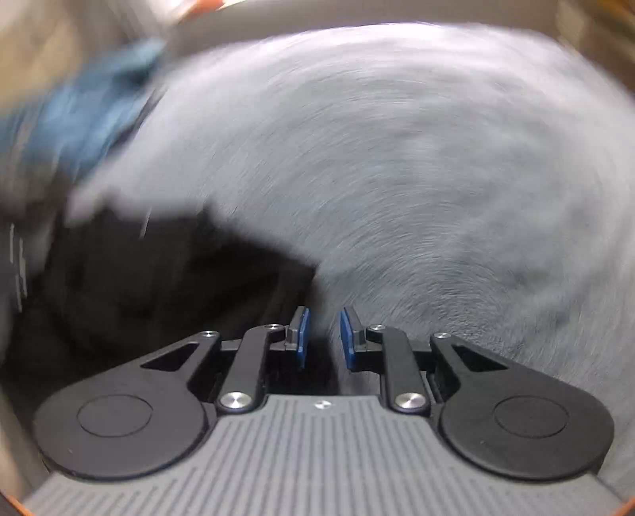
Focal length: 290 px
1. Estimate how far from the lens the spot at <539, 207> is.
approximately 0.191 m
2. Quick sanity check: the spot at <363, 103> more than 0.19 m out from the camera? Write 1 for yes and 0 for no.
1
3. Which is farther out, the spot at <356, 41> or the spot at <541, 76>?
the spot at <356, 41>
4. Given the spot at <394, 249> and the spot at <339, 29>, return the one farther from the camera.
the spot at <339, 29>
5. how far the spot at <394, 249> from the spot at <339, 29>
approximately 0.674 m
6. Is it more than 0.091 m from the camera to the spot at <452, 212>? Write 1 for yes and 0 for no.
1
